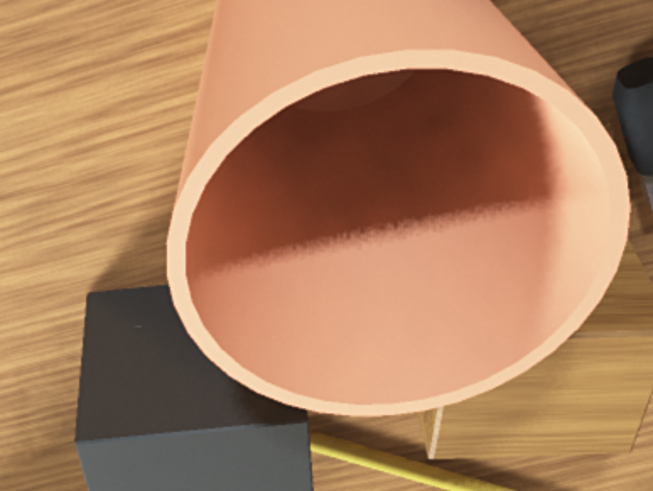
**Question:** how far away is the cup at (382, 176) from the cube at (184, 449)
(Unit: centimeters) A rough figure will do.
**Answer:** 8 cm

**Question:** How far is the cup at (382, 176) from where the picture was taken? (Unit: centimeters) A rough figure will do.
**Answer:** 24 cm

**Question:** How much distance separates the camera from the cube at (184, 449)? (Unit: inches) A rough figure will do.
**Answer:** 10 in

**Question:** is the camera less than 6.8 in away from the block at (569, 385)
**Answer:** No

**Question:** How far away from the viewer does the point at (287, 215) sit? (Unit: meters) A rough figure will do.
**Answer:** 0.23 m

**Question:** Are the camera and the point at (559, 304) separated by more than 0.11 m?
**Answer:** Yes

